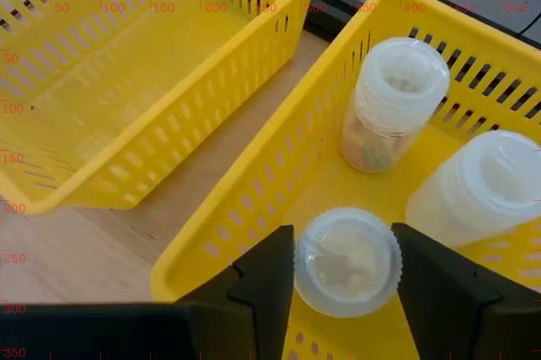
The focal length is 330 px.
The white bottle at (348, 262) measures 29 millimetres across.
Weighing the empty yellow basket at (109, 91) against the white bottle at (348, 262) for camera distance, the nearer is the white bottle.
